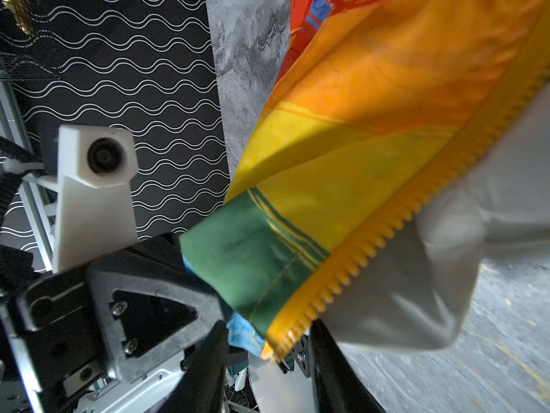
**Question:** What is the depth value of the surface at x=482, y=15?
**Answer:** Estimated at 3.3 in.

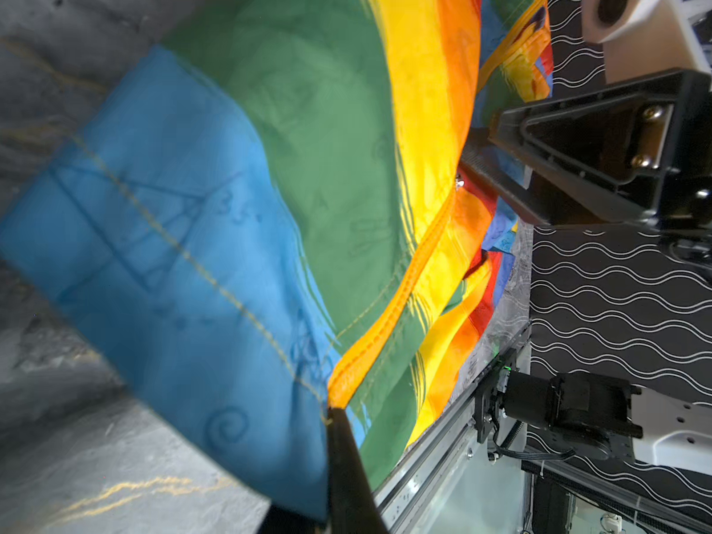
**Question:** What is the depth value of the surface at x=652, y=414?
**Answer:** Estimated at 14.8 in.

